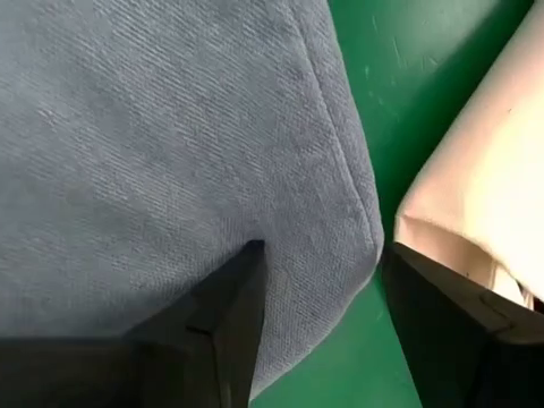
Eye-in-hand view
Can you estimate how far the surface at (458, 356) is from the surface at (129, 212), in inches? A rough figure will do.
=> Approx. 3 in
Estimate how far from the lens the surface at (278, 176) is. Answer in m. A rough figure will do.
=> Approx. 0.11 m
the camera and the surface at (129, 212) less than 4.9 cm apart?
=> No
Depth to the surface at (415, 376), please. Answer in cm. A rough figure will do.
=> Approx. 9 cm
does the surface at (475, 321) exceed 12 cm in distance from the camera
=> No
